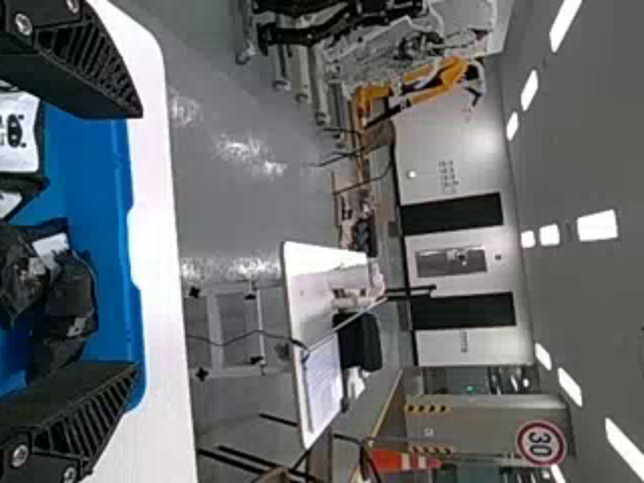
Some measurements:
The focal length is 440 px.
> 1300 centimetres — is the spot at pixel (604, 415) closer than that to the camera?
yes
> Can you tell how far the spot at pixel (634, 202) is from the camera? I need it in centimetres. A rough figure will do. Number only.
392
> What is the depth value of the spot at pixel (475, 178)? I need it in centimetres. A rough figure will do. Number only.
794
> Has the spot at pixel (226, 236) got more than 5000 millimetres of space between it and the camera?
no
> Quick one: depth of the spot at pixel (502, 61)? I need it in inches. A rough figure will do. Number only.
303
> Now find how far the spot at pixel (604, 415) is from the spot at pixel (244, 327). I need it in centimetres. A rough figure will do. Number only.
503
